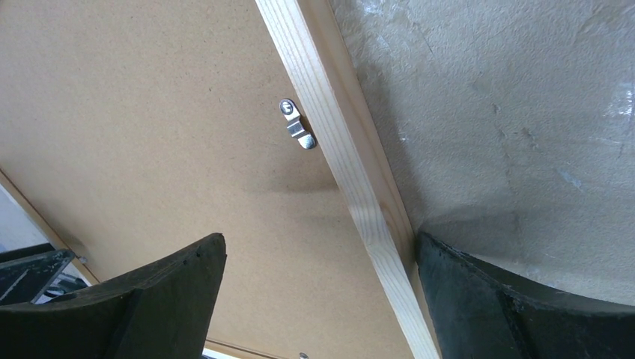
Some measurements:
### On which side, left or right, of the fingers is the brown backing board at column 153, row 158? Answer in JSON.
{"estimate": "left"}

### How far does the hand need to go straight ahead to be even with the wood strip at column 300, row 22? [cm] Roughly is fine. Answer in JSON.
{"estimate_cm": 3}

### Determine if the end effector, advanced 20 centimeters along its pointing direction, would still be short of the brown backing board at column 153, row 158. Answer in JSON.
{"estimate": false}

